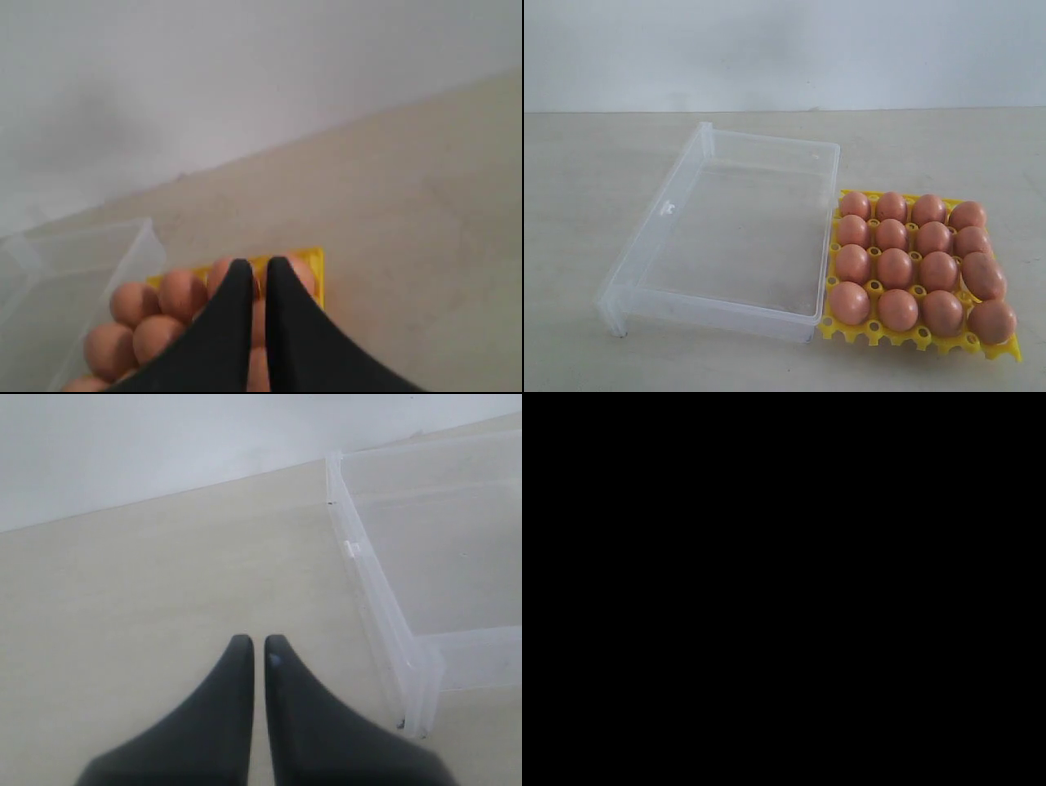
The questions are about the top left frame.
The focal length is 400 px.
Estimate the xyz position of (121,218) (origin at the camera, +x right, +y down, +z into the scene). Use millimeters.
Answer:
(-222, 64, 650)

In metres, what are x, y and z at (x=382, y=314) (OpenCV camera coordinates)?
(0.100, 0.111, 0.330)

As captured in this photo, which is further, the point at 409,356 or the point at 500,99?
the point at 500,99

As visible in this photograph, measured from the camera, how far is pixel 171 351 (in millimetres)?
72

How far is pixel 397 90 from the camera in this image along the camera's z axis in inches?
24.00

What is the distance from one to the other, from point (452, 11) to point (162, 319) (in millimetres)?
527

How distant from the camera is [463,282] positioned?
1.076ft

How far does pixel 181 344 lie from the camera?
0.074 metres

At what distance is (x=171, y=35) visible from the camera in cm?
56.2

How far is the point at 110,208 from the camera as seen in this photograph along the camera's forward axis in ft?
2.298

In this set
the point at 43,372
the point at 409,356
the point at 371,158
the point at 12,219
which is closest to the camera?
the point at 409,356

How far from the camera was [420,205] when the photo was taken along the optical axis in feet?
1.394

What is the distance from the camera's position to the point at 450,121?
1.788 feet

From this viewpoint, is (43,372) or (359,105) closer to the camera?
(43,372)

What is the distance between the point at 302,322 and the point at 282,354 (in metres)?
0.011

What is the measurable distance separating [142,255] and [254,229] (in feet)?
0.436

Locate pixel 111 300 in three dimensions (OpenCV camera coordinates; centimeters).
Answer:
(-12.9, 10.6, 35.4)

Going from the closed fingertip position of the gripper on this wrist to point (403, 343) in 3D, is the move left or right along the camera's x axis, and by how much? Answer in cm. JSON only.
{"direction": "right", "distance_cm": 10.8}

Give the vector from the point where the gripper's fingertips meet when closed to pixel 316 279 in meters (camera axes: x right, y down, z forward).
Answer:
(0.047, 0.052, 0.214)

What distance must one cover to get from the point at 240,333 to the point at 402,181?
0.430 m

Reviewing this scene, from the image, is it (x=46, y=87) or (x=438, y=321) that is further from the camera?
(x=46, y=87)

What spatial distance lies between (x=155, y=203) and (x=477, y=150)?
465 millimetres

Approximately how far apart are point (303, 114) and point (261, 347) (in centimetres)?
54.5

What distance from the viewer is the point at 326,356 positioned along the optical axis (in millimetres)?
70

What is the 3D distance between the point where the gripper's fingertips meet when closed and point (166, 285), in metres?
0.246

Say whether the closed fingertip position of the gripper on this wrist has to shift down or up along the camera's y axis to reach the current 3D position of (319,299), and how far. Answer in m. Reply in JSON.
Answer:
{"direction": "down", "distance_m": 0.063}

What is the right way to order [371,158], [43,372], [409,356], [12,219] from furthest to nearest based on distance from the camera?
1. [12,219]
2. [371,158]
3. [43,372]
4. [409,356]
